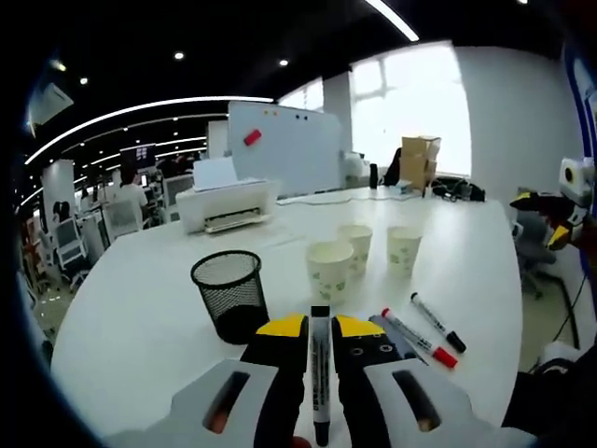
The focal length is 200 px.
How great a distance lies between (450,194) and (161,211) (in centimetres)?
277.4

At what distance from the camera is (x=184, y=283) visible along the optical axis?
33.2 cm

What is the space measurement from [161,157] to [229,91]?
2740 mm

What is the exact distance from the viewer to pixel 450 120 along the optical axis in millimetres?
1620

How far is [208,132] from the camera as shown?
14.646 feet

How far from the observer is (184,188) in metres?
1.754

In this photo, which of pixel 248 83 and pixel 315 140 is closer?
pixel 315 140

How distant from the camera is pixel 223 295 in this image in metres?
0.180

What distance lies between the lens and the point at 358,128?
270.6 cm

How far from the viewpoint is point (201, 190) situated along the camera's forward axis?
2.001ft

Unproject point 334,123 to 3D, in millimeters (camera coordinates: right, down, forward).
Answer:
(147, -791, 1396)

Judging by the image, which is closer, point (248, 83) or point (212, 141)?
point (248, 83)

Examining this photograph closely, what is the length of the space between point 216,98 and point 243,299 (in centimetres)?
428.8

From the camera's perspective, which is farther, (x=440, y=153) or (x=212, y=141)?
(x=212, y=141)

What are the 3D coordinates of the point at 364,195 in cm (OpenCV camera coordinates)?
(31.7, -19.0, 125.0)

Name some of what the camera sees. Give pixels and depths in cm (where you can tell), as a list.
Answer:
- black whiteboard marker (320, 372)
- black mesh pen holder (231, 294)
- cardboard box (419, 151): 131.5 cm

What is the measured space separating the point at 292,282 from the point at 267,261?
0.109m

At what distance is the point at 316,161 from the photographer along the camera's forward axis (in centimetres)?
136.8
